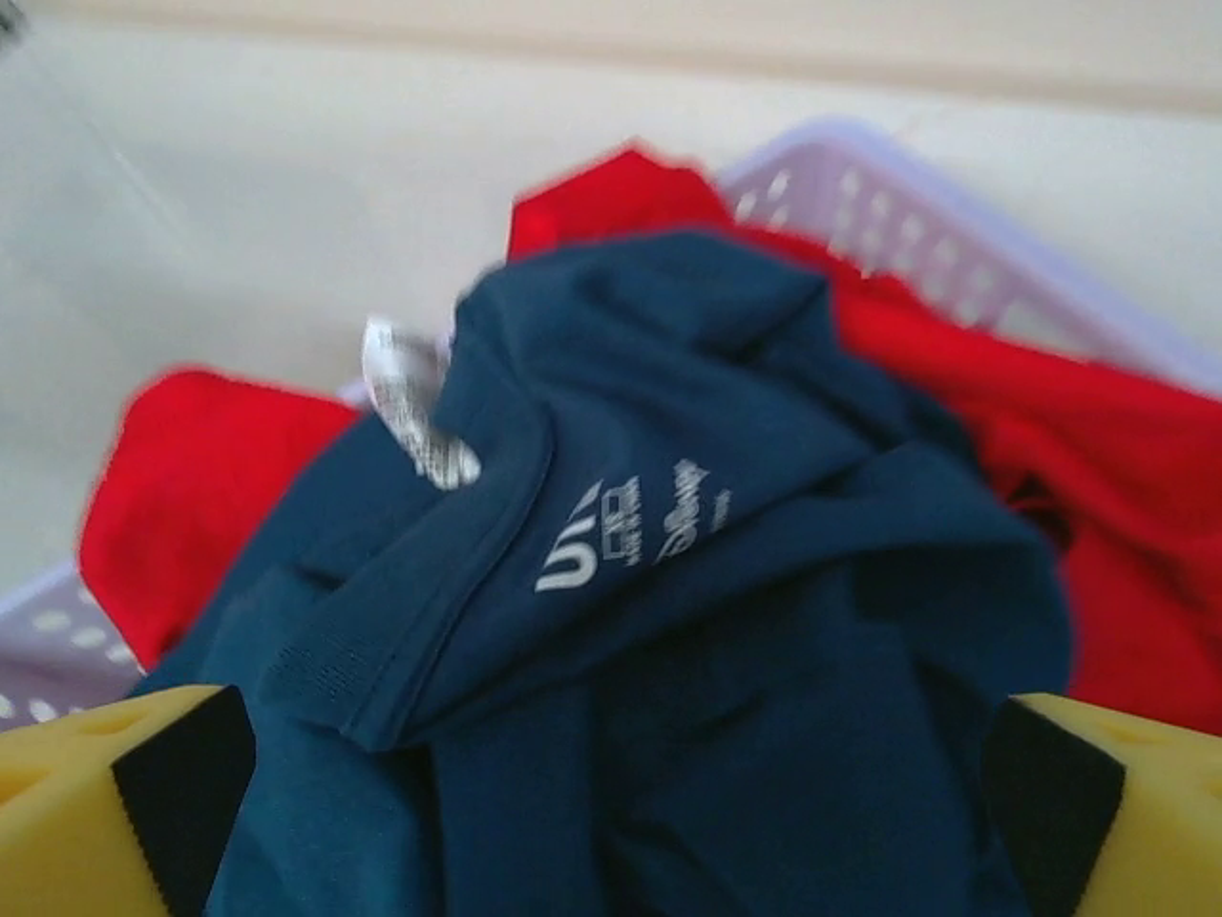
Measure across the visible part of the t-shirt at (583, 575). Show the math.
Physical size ≈ 20.4 cm
Endpoints: (228, 575), (1054, 575)
Size in pixels = 1054 - 228 = 826 px
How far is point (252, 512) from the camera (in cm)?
22.4
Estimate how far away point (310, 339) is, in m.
0.359
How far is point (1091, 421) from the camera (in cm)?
19.2
